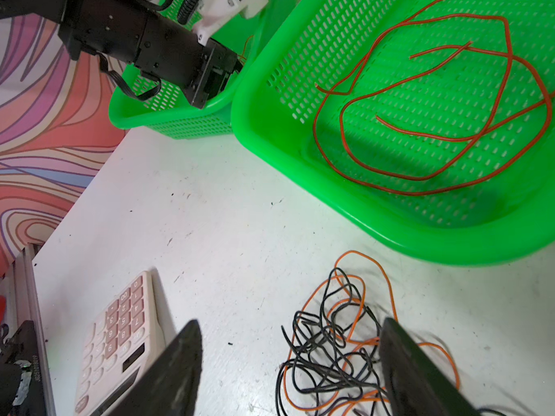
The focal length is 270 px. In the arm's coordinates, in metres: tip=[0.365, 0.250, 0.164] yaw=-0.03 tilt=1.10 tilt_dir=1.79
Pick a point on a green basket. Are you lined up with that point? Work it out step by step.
Green basket: pixel (451, 215)
Spot straight below the gripper: (374, 355)
Error right in the image ≈ 0.079 m
Error up in the image ≈ 0.091 m
Image right, in the arm's axes = (cos(yaw), sin(yaw)) = (cos(-0.03), sin(-0.03)) = (1.000, -0.030)
Image up, in the arm's axes = (-sin(yaw), cos(yaw)) = (0.030, 1.000)
Move = error right × image right + error up × image up = 0.079 × (1.000, -0.030) + 0.091 × (0.030, 1.000) = (0.082, 0.089) m
New position = tip + move = (0.365, 0.250) + (0.082, 0.089) = (0.447, 0.339) m
Distance to move = √(0.082² + 0.089²) = 0.121 m
Lined up (within 0.02 m)? 0.121 ≥ 0.02, so no
